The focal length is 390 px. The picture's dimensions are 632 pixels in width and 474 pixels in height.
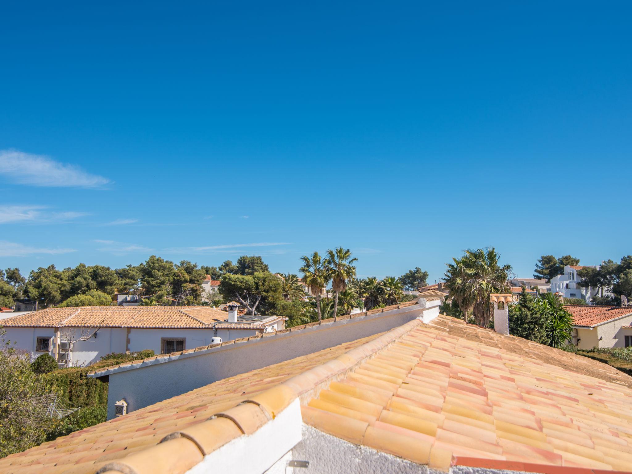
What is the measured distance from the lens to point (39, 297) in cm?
6475

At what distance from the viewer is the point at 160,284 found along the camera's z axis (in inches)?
2771

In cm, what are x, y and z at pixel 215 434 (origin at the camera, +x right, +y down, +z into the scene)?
(-47, 92, 182)

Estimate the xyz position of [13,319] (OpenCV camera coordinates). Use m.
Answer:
(-24.57, 6.71, 31.75)

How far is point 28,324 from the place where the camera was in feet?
98.8

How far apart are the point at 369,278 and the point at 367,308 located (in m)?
5.99

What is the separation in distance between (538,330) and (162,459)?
28068 mm

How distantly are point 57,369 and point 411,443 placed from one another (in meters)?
25.3

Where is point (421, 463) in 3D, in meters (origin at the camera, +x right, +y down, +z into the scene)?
(0.55, 1.19, 2.05)

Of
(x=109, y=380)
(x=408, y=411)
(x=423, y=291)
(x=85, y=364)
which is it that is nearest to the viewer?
(x=408, y=411)

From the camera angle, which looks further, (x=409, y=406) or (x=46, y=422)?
(x=46, y=422)

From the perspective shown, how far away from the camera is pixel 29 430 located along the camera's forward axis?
32.7ft

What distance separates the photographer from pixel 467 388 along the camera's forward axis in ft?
13.0

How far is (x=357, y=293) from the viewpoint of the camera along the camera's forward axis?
5322cm

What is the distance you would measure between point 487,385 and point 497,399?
60 cm

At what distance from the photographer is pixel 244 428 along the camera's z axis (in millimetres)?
1979

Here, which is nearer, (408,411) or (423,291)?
(408,411)

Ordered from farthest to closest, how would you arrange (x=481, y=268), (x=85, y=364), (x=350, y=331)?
(x=85, y=364) → (x=481, y=268) → (x=350, y=331)

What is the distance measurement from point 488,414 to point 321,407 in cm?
152

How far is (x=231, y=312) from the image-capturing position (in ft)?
103

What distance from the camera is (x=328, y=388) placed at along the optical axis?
2980 millimetres

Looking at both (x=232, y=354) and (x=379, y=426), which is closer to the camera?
(x=379, y=426)

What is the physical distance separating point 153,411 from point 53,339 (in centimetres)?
3157
